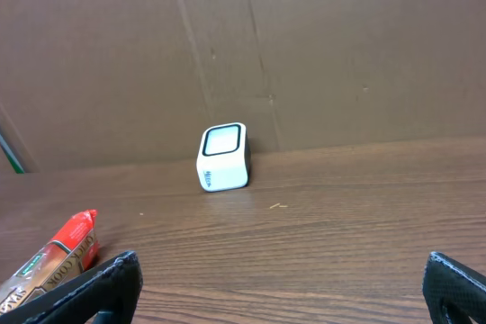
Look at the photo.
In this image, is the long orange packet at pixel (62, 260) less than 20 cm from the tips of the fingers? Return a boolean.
false

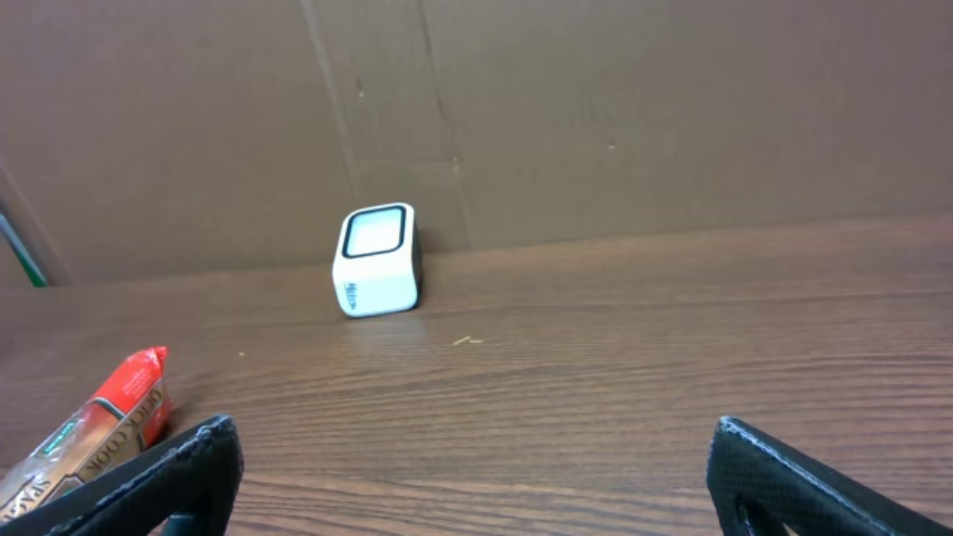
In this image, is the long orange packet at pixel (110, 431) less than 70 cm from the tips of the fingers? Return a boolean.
true

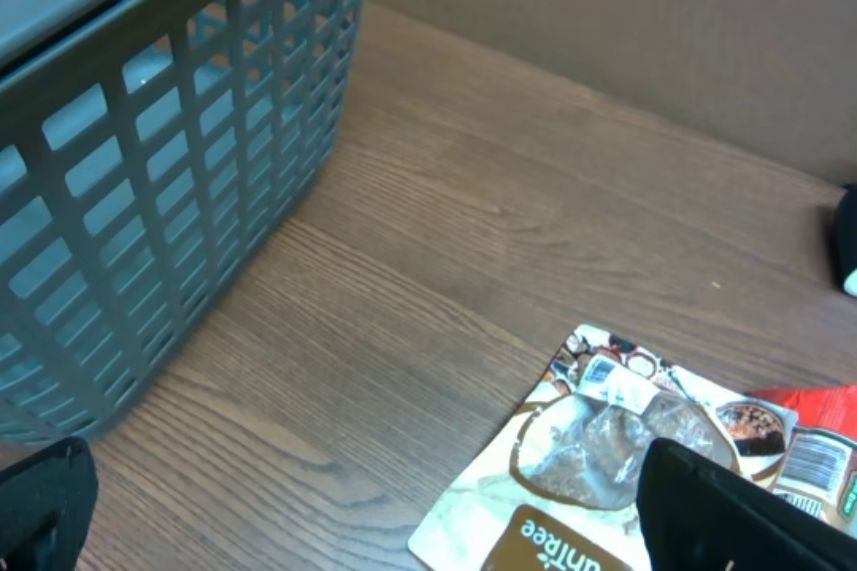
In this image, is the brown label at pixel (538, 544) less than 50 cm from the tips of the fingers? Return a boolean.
true

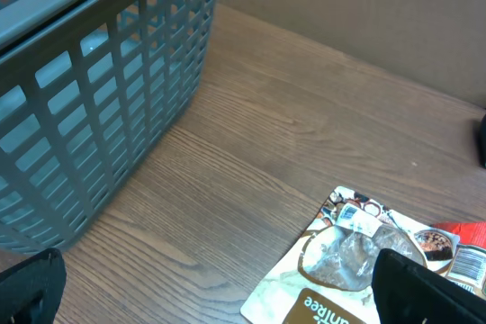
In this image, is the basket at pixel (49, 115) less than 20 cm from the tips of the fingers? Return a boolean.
true

